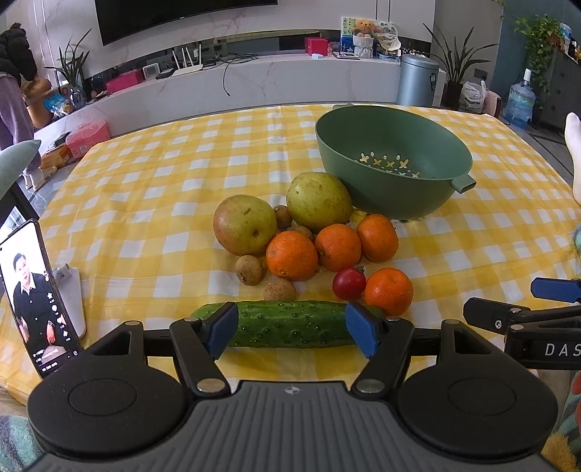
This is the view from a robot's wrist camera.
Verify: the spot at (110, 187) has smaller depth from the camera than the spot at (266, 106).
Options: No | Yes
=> Yes
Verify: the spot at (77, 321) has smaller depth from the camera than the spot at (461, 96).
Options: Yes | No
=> Yes
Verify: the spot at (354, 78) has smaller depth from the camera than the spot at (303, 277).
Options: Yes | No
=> No
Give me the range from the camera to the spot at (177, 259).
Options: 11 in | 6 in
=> 11 in
